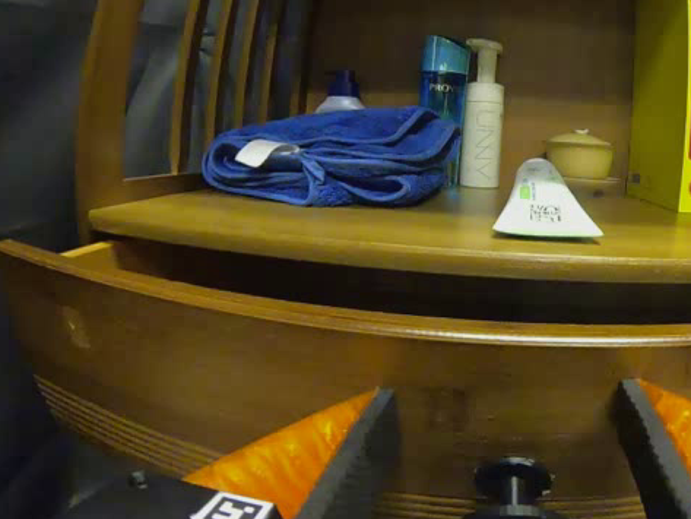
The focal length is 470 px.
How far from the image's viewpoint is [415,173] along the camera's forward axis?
354mm

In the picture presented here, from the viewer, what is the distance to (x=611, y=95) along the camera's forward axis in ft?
1.55

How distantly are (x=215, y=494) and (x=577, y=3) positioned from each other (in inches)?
25.04

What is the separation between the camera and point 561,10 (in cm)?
46.1

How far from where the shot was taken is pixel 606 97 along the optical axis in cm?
47.4

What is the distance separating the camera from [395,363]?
0.523 feet

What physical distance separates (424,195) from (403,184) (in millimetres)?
40

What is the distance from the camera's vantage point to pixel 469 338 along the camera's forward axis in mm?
150

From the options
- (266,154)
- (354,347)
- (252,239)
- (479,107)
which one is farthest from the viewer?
(479,107)

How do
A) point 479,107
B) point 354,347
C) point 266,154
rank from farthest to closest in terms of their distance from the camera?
point 479,107, point 266,154, point 354,347

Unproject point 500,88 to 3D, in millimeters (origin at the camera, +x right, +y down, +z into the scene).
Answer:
(170, -226, 486)

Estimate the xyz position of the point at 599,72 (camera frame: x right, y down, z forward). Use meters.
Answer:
(0.299, -0.262, 0.468)

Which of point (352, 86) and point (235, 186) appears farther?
point (352, 86)

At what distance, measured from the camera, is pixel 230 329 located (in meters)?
0.18

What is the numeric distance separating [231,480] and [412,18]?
1.969 feet

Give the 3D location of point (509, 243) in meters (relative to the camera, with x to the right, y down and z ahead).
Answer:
(0.084, -0.009, 0.234)

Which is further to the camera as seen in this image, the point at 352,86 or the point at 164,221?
the point at 352,86

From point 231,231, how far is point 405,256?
10.1 centimetres

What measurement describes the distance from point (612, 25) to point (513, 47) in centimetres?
13.6

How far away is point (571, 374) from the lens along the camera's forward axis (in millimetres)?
140

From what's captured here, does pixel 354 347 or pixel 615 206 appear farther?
pixel 615 206

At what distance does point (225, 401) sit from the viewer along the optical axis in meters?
0.19

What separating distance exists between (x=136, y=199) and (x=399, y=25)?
41.8cm
